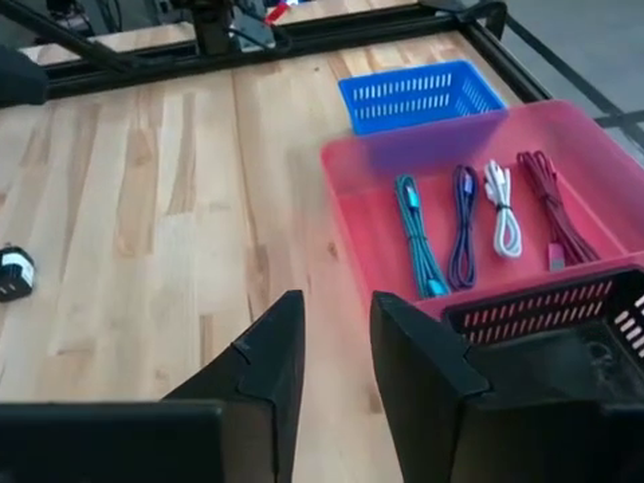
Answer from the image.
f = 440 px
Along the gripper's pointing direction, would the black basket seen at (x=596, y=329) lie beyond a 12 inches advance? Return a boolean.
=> False
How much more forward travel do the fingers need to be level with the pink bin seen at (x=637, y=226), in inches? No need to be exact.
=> 10 inches.
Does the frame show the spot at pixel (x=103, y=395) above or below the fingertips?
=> Below.
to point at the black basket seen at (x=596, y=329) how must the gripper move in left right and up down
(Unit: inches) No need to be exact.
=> Right: 8 inches and down: 5 inches.
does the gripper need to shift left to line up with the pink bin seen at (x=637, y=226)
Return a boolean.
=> False
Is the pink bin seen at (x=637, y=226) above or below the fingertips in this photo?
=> Above.
